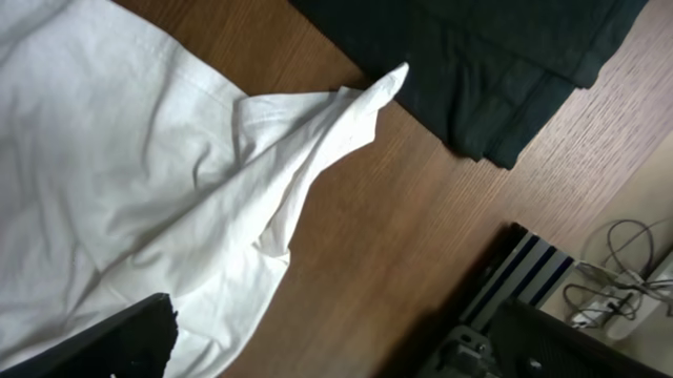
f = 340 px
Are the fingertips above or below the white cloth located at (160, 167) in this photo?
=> below
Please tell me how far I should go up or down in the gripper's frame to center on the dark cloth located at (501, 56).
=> 55 millimetres up
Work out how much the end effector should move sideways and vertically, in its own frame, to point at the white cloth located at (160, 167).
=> 150 millimetres left and 34 millimetres down
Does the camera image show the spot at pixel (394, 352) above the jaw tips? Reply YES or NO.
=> NO
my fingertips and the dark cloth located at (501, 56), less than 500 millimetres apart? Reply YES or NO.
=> YES
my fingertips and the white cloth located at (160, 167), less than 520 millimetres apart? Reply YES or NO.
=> YES
